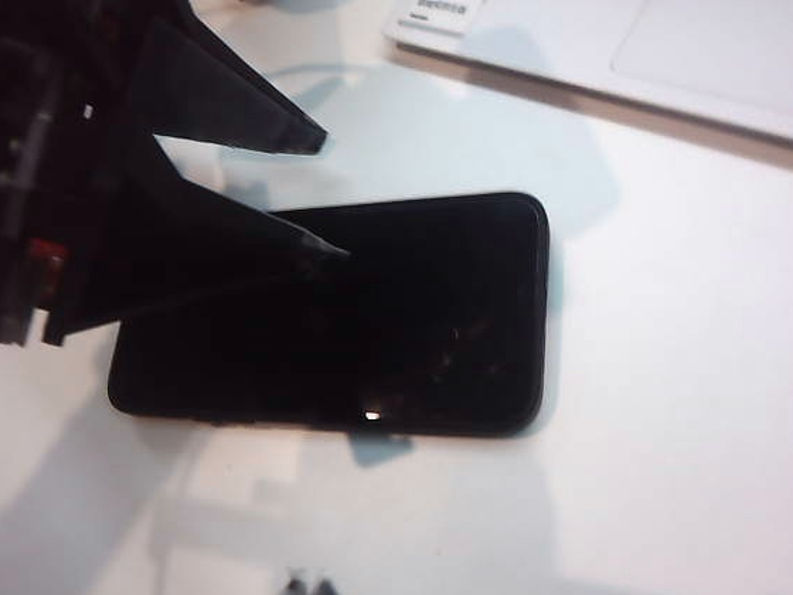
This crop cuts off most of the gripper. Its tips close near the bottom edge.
In the gripper's forward direction, the gap from the tips to the phone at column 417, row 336 measures 0.12 m.
Compared with the jaws, the phone is off to the right.
Pointing the fingers straight at the laptop calls for a shift of 0.12 m right and 0.05 m up.
Only counting the approach direction, the laptop is forward of the fingertip plane by 0.15 m.
